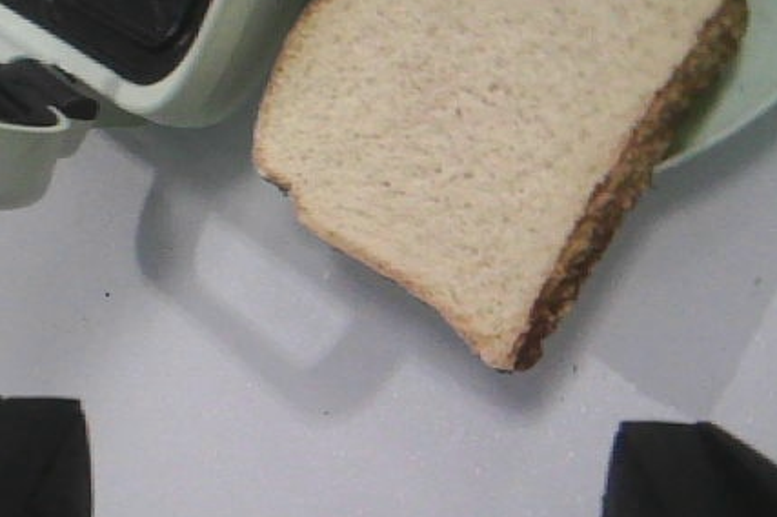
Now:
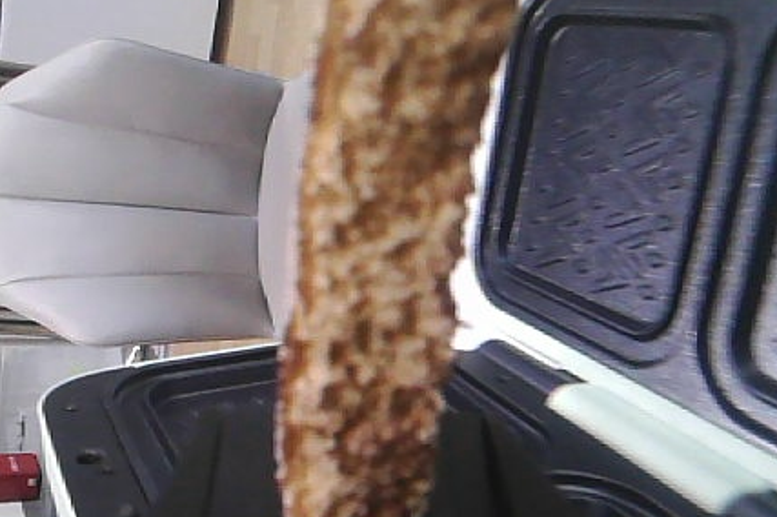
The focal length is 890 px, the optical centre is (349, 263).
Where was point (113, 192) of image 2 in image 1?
out of view
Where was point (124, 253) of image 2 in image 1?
out of view
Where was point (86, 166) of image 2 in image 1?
out of view
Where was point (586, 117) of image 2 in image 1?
out of view
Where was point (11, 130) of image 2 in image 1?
out of view
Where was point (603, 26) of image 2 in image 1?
out of view
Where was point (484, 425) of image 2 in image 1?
on the gripper
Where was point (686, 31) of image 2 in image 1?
out of view
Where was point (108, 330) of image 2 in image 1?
out of view
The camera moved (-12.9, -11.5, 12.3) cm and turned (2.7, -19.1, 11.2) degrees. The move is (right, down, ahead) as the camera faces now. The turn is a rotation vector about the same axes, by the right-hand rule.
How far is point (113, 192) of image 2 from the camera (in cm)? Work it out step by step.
Same point in image 1: out of view, so can't triangulate
Depth by eye ≈ 148.6 cm
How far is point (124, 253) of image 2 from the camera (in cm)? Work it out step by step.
Same point in image 1: out of view, so can't triangulate
Depth by eye ≈ 146.9 cm
